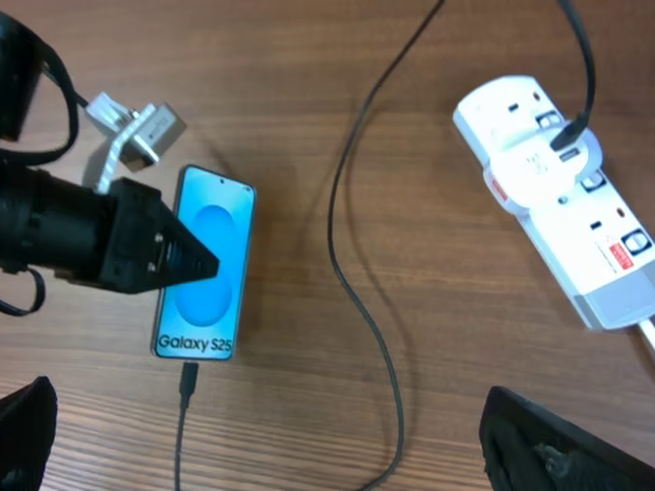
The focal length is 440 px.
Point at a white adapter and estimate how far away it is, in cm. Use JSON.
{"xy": [614, 273], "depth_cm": 31.3}
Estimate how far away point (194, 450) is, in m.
0.39
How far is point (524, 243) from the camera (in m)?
0.35
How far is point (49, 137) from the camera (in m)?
0.47
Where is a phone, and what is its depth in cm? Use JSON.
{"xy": [198, 306], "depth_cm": 34.6}
